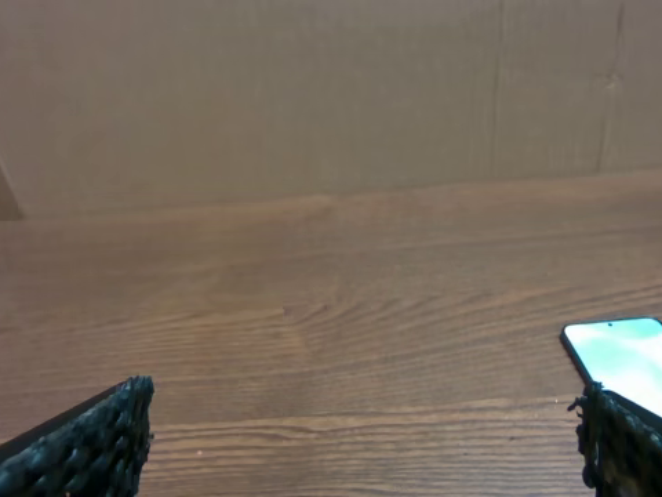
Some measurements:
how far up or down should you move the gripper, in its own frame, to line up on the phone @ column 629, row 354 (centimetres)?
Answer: down 12.9
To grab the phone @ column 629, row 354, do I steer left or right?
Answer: right
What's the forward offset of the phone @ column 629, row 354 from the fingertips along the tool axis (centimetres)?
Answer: 17.6
